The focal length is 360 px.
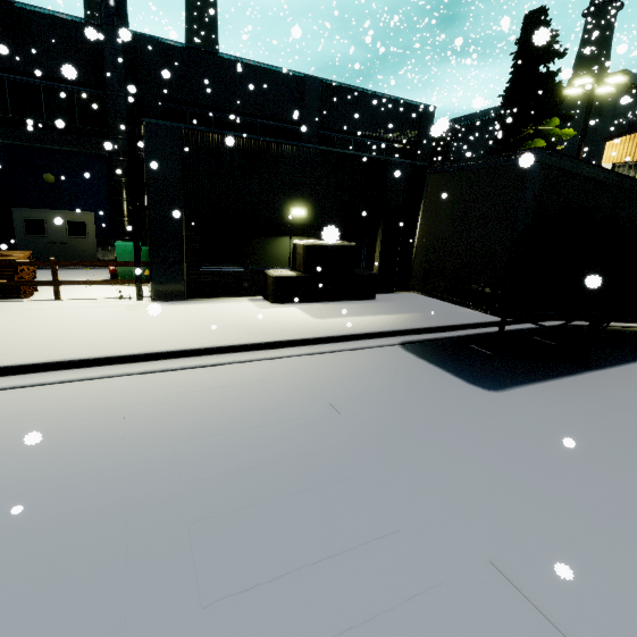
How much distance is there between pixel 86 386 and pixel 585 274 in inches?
371

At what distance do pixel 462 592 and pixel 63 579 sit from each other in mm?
3225

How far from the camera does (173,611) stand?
2.75 meters

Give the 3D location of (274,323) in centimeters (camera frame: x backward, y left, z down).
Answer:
(-941, 116, 11)

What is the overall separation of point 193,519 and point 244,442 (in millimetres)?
1333

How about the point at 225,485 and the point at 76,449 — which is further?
the point at 76,449

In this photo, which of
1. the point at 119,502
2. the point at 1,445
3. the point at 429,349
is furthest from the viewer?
the point at 429,349

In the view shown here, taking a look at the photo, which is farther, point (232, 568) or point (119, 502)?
point (119, 502)

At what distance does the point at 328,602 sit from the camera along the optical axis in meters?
2.89

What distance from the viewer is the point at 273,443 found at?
15.8 ft

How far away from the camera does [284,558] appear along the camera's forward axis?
322cm

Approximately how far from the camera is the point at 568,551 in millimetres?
3523

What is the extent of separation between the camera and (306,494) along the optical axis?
13.1 ft

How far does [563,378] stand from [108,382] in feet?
29.1

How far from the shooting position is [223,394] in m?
6.04

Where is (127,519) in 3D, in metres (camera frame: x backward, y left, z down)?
(-3.49, 1.83, 1.92)

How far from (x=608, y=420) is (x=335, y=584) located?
554cm

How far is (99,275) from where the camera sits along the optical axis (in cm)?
1531

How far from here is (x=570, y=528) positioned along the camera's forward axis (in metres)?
3.78

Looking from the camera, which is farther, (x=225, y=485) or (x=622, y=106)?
(x=622, y=106)

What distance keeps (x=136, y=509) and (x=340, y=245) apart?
968 centimetres

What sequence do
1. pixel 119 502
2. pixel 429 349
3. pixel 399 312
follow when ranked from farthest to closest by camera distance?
pixel 399 312
pixel 429 349
pixel 119 502

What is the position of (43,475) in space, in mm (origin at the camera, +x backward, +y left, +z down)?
(-3978, 3015, 1712)
